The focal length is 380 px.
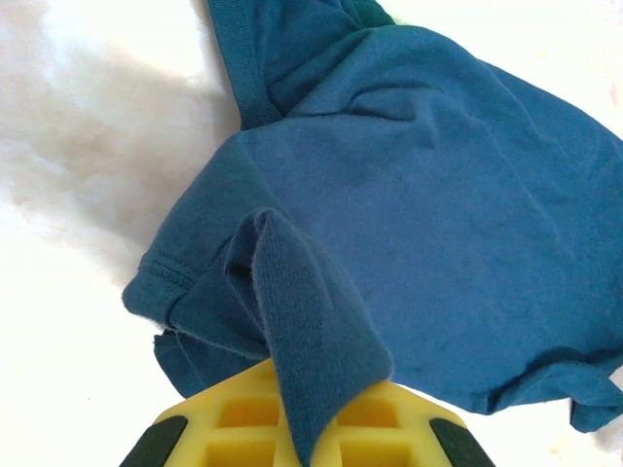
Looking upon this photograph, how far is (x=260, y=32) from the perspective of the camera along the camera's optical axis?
220 millimetres

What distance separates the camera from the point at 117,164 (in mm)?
188

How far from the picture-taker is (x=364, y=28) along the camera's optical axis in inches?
9.05

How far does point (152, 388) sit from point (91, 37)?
0.579 feet

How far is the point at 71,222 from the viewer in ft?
0.584

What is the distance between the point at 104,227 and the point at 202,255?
7.7cm

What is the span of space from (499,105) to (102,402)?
33.8 cm

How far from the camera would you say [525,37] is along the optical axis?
14.46 inches

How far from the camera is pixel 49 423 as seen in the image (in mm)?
172

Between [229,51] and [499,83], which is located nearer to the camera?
[229,51]

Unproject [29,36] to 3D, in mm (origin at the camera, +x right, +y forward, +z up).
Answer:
(-124, 171, 90)

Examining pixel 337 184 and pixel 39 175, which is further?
pixel 337 184

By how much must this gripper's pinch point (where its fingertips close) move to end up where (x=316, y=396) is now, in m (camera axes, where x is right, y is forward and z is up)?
(0.001, -0.023, 0.005)

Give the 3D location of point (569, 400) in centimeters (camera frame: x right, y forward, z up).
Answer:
(27.8, 39.7, -17.2)

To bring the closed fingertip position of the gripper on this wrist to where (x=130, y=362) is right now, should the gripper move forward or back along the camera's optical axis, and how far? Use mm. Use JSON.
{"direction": "forward", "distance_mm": 96}

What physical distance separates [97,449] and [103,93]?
0.565 feet

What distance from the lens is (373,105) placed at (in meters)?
0.241

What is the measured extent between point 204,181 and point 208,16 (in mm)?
113

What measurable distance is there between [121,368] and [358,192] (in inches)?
6.62

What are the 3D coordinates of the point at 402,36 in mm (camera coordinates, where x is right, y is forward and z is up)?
(60, 235, 124)

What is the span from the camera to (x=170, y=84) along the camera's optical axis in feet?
0.661

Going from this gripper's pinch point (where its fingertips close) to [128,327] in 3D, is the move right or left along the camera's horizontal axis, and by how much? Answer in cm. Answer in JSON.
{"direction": "left", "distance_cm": 8.8}

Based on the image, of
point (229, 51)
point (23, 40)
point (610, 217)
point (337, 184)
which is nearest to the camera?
point (23, 40)

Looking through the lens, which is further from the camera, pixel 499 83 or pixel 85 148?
pixel 499 83

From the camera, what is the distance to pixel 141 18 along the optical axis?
0.638 feet

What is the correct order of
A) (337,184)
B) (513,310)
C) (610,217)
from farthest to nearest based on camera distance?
(610,217), (513,310), (337,184)

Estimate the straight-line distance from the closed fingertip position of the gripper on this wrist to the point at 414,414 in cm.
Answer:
3.5
